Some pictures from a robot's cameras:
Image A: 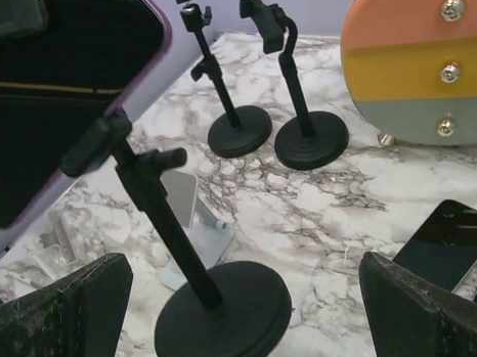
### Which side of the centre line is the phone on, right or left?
Right.

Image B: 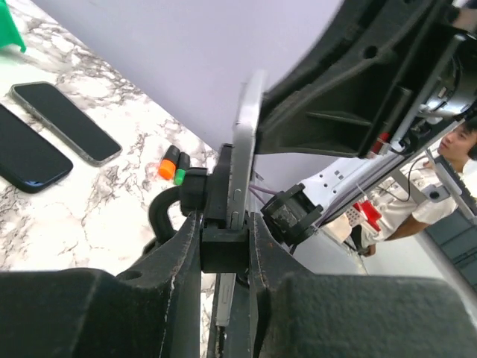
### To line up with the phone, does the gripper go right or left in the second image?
Left.

